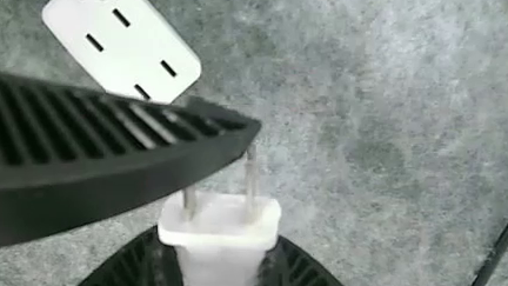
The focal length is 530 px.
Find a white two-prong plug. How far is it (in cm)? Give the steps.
Pixel: (222, 234)
Opposite edges: (181, 272), (278, 233)
Span in pixels = √((278 - 181)² + (272 - 233)²) = 105 px
Physical span ≈ 2.5 cm
Depth = focal length × physical span / span in pixels = 530 × 2.5 / 105 = 12.6 cm
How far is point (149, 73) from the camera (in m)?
0.20
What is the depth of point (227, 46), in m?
0.21
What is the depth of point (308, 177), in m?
0.22
